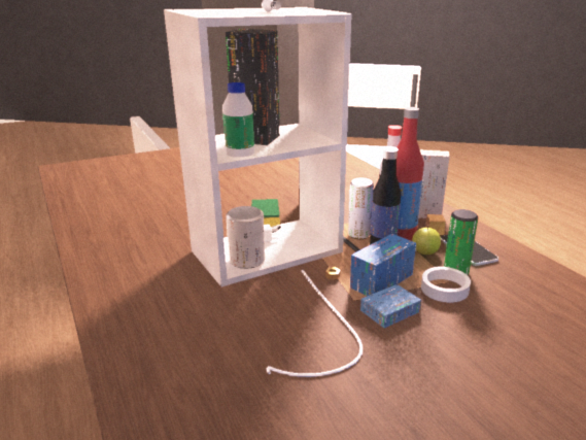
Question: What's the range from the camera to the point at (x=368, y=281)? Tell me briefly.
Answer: Roughly 38.8 in.

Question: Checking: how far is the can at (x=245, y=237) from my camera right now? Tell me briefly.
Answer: Maybe 41.0 in.

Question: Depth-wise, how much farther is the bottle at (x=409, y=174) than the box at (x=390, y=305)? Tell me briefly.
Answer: Approximately 7.7 in.

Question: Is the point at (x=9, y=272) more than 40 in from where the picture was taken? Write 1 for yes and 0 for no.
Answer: 1

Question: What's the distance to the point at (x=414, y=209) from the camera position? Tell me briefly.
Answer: 45.7 in from the camera.

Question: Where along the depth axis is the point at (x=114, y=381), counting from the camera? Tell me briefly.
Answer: 31.6 in.

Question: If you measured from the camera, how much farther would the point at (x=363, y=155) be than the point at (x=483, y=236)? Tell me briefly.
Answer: 50.6 in more distance.

